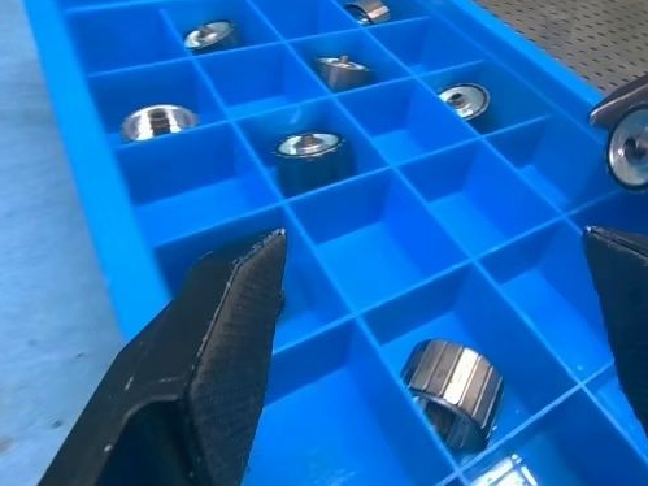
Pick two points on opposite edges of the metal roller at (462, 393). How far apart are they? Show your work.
Real size ~ 3.5 cm
Opposite edges: (427, 340), (489, 435)
Size in the image = sqrt((489 - 427)**2 + (435 - 340)**2) = 113 px
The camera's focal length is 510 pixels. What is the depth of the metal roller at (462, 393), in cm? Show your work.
Distance from the camera = focal length * real size / size in the image = 510 * 3.5 / 113 = 15.8 cm
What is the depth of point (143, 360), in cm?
6.3
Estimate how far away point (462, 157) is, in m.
0.248
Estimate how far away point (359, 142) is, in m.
0.243
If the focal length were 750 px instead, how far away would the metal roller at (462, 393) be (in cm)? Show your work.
Distance from the camera = focal length * real size / size in the image = 750 * 3.5 / 113 = 23.2 cm
